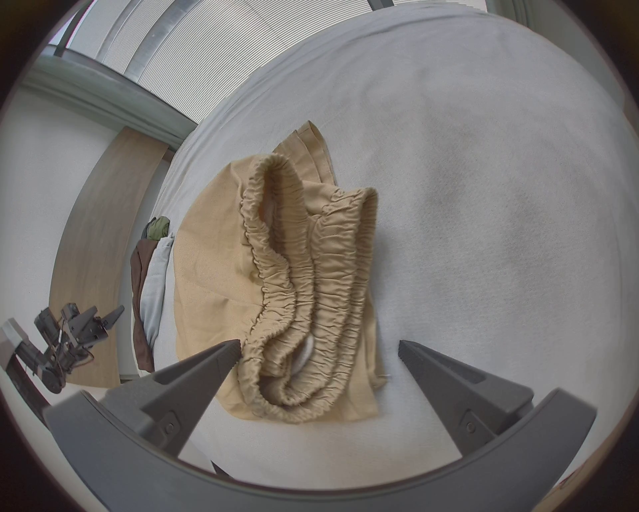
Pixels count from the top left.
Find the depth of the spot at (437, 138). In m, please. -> The depth of the spot at (437, 138) is 0.099m.
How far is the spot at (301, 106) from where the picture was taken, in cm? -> In this image, the depth of the spot at (301, 106) is roughly 20.4cm.
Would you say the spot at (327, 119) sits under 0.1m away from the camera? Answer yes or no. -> No
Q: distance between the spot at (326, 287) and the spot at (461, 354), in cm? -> The 3D distance between the spot at (326, 287) and the spot at (461, 354) comes to 8.7cm.
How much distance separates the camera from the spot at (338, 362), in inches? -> The spot at (338, 362) is at a depth of 3.5in.
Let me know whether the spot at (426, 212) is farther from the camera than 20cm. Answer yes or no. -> No
